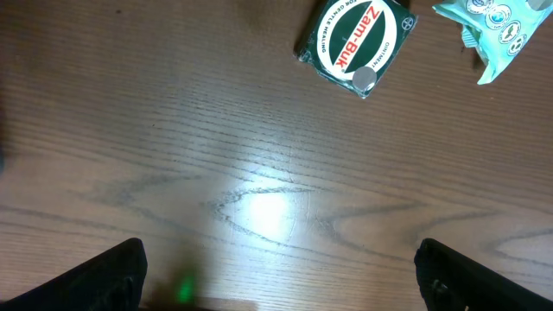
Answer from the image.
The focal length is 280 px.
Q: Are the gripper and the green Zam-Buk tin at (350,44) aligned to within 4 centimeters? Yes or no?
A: No
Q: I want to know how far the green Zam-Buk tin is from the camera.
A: 19 centimeters
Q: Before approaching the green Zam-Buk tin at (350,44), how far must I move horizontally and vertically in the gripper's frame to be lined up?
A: Right: 5 centimeters and up: 6 centimeters
